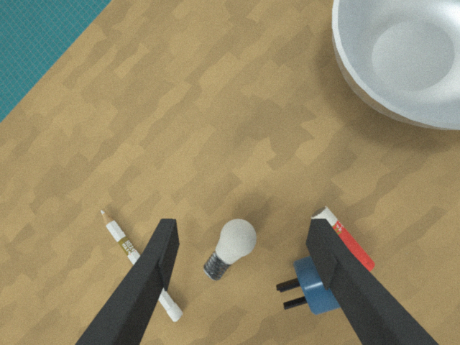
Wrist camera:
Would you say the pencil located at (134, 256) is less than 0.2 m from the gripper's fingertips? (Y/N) Y
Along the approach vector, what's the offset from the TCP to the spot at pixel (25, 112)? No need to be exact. about 0.13 m
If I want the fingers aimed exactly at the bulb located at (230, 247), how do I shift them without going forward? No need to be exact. 0.01 m left, 0.02 m down
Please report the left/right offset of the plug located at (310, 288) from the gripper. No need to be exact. 0.04 m right
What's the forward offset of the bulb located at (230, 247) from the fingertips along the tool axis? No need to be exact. about 0.01 m
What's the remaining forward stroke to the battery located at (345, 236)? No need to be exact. about 0.01 m
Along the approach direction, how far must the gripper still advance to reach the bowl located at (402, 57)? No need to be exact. about 0.08 m
